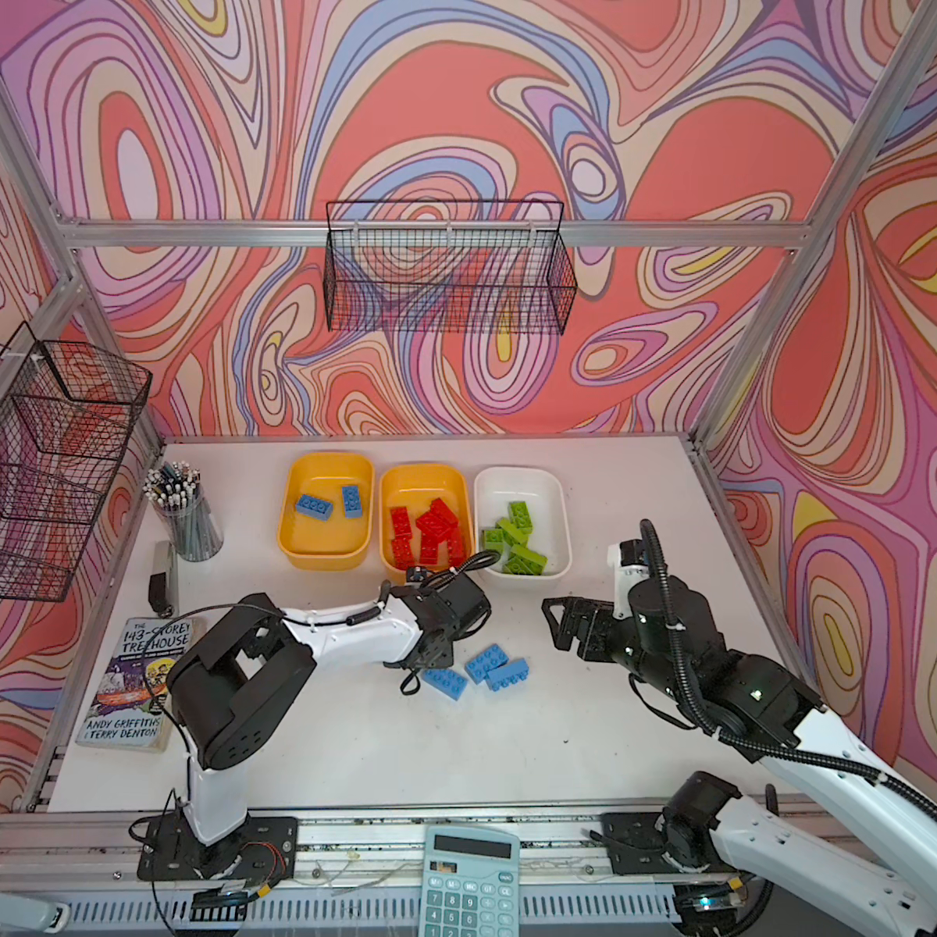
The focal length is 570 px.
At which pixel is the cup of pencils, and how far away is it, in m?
(174, 490), 0.915 m
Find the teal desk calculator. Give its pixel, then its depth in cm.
(471, 873), 70.9 cm
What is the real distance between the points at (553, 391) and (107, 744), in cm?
100.8
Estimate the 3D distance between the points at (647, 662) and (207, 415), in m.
0.995
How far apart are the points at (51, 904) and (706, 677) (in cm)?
77.6
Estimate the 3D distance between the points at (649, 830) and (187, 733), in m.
0.616
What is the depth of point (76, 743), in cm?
82.5
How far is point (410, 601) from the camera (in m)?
0.666
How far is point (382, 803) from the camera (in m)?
0.764
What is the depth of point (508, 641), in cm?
94.0
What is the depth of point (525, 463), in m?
1.213
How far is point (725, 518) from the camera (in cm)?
116.7
